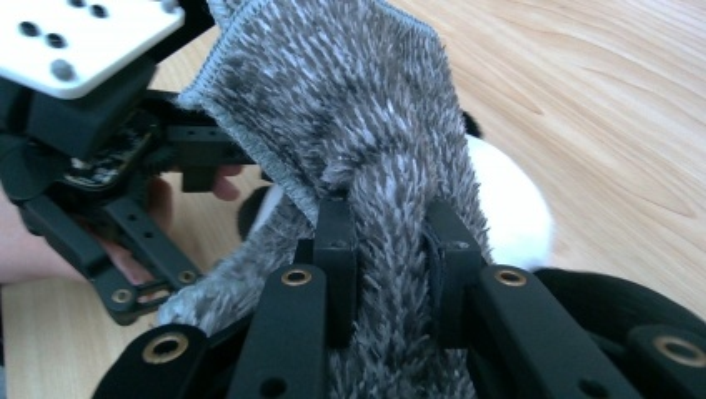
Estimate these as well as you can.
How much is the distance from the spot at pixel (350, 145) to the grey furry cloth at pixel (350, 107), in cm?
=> 1.0 cm.
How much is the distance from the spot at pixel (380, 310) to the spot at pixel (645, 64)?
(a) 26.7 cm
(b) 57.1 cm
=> a
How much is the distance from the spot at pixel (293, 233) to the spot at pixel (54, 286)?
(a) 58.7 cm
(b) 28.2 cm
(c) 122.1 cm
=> b
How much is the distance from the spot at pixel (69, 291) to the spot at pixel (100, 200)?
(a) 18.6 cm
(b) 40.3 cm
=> a
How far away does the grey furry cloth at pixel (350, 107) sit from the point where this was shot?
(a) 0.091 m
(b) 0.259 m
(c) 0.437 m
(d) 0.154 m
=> a
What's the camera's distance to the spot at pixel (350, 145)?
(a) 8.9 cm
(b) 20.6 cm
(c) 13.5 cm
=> a
